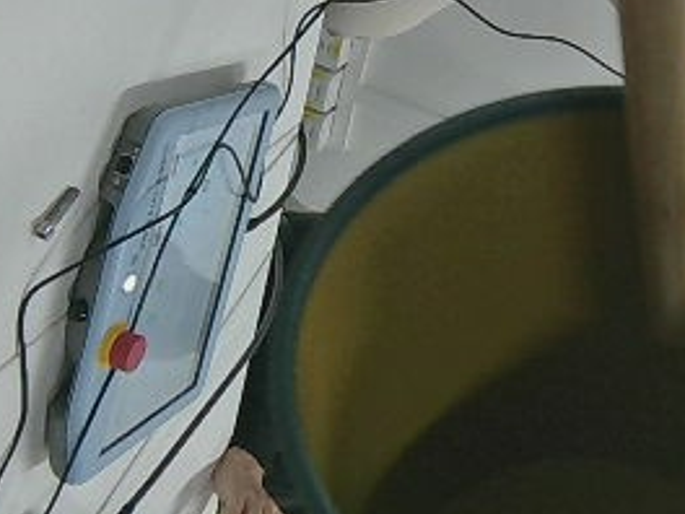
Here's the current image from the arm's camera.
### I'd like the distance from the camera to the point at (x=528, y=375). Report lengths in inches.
7.0in

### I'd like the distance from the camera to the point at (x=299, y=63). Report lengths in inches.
44.7in

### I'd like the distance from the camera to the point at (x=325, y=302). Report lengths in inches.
5.5in

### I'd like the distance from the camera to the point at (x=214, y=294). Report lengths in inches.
41.8in

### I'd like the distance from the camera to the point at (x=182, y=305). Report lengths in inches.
39.3in

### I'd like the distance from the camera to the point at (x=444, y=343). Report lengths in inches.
6.6in

